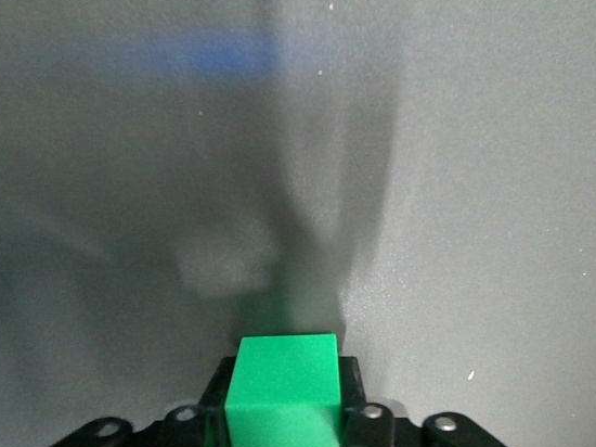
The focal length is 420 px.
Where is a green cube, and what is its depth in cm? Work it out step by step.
Position in the image: (284, 410)
Opposite edges: (226, 413), (340, 408)
Size in pixels = √((340 - 226)² + (413 - 408)²) = 114 px
Real size ≈ 3.4 cm
Depth = focal length × real size / size in pixels = 420 × 3.4 / 114 = 12.5 cm
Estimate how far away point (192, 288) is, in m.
0.143
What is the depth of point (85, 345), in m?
0.149
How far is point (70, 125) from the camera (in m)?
0.112
